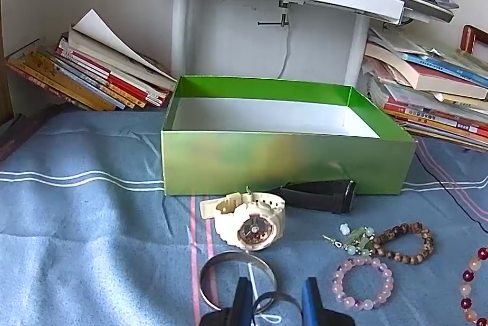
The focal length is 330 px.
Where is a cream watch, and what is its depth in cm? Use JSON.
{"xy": [249, 220], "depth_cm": 25.7}
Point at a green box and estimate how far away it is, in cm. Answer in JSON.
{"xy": [232, 134], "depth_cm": 29.1}
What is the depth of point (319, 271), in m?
0.265
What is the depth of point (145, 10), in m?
0.512
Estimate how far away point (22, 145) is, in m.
0.367
